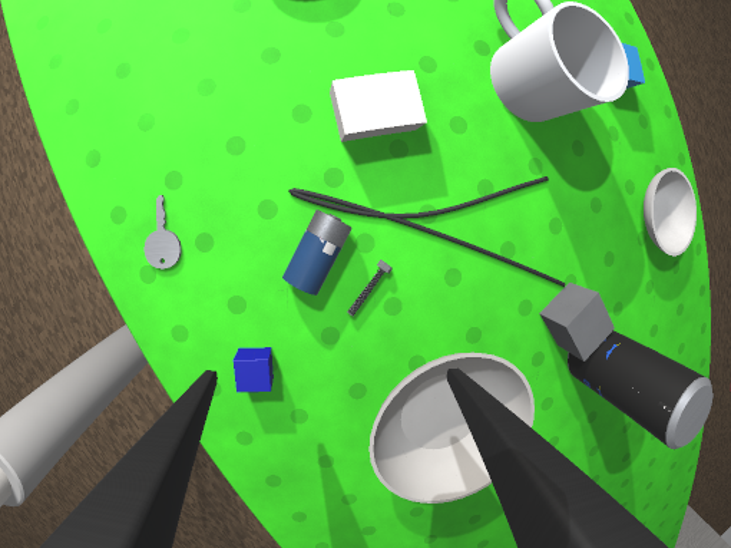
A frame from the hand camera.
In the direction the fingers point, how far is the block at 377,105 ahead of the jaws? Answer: About 12.4 centimeters along the axis.
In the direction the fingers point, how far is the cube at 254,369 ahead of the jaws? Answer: About 10.3 centimeters along the axis.
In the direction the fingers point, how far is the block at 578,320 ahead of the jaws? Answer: About 9.5 centimeters along the axis.
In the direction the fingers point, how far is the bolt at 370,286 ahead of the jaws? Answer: About 12.9 centimeters along the axis.
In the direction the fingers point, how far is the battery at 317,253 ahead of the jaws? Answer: About 11.2 centimeters along the axis.
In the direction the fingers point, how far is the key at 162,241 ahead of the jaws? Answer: About 13.5 centimeters along the axis.
